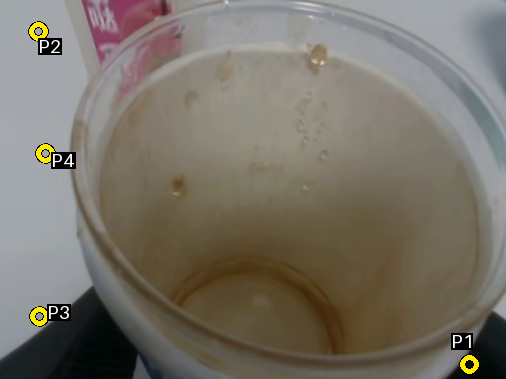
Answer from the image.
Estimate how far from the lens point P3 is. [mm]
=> around 193 millimetres
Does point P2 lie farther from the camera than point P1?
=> yes
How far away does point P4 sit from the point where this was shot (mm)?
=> around 256 millimetres
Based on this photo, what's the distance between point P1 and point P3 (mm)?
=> around 163 millimetres
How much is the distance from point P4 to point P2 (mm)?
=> around 120 millimetres
